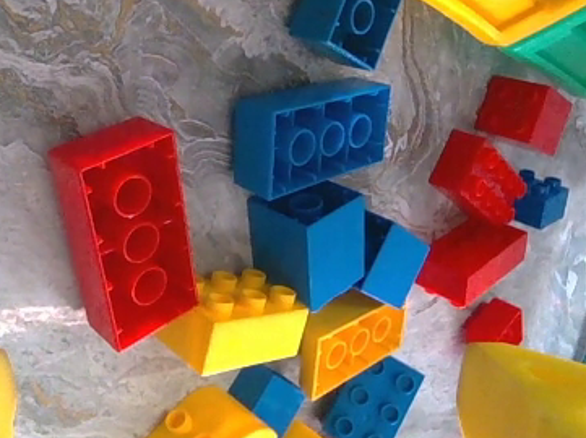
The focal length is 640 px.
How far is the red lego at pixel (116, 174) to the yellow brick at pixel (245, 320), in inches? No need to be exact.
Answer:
3
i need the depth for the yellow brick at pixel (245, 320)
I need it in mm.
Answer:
216
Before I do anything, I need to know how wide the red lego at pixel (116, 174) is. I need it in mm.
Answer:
36
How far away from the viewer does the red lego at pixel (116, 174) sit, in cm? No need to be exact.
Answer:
18
